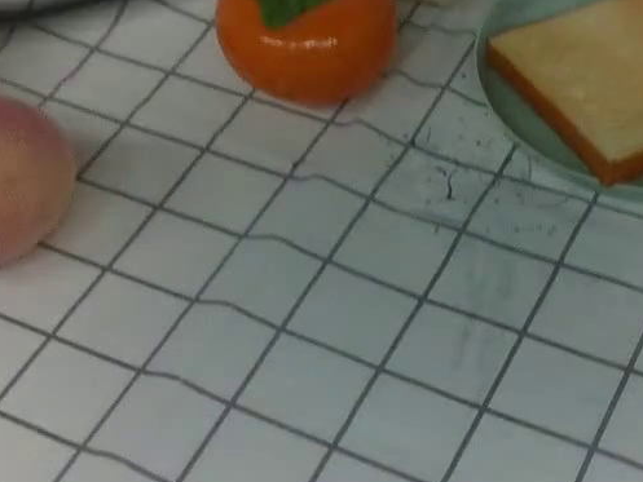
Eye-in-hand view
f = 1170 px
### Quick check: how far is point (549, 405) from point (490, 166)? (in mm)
about 134 mm

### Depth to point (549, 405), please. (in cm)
about 46.6 cm

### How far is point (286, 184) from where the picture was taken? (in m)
about 0.568 m

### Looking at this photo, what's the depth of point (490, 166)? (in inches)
about 21.7 in

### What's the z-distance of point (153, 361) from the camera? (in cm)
about 51.7 cm

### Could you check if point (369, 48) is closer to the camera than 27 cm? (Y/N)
N

